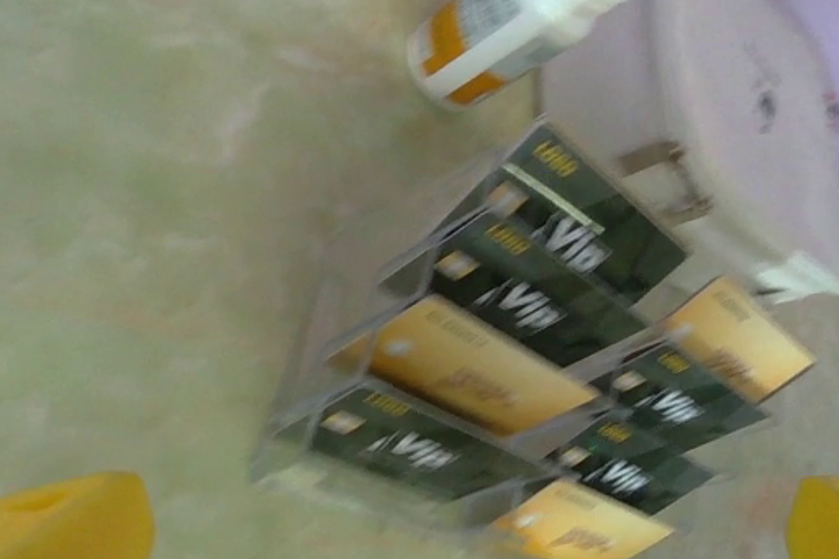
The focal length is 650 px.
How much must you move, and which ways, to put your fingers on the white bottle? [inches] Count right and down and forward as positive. [1.0, -1.4, 8.9]
